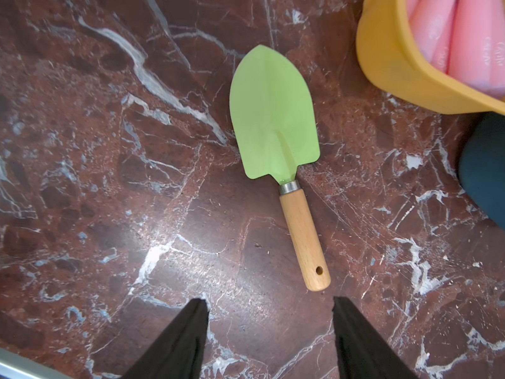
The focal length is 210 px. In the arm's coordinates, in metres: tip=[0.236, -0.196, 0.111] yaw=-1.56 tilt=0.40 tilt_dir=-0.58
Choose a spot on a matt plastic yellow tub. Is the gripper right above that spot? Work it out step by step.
Matt plastic yellow tub: pixel (395, 66)
Going straight down, the gripper lands at: (242, 231)
Offset right in the picture ≈ 0.108 m
Offset up in the picture ≈ 0.124 m
Picture right, in the arm's axes = (cos(yaw), sin(yaw)) = (cos(-1.56), sin(-1.56)) = (0.011, -1.000)
Picture up, in the arm's axes = (-sin(yaw), cos(yaw)) = (1.000, 0.011)
Move = offset right × picture right + offset up × picture up = 0.108 × (0.011, -1.000) + 0.124 × (1.000, 0.011) = (0.125, -0.107) m
New position = tip + move = (0.236, -0.196) + (0.125, -0.107) = (0.361, -0.303) m
Distance to move = √(0.125² + (-0.107)²) = 0.165 m
Lined up (within 0.02 m)? 0.165 ≥ 0.02, so no
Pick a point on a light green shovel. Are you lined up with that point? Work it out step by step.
Light green shovel: pixel (271, 100)
Going straight down, the gripper lands at: (242, 231)
Offset right in the picture ≈ 0.026 m
Offset up in the picture ≈ 0.108 m
Picture right, in the arm's axes = (cos(yaw), sin(yaw)) = (cos(-1.56), sin(-1.56)) = (0.011, -1.000)
Picture up, in the arm's axes = (-sin(yaw), cos(yaw)) = (1.000, 0.011)
Move = offset right × picture right + offset up × picture up = 0.026 × (0.011, -1.000) + 0.108 × (1.000, 0.011) = (0.108, -0.025) m
New position = tip + move = (0.236, -0.196) + (0.108, -0.025) = (0.344, -0.221) m
Distance to move = √(0.108² + (-0.025)²) = 0.111 m
Lined up (within 0.02 m)? 0.111 ≥ 0.02, so no
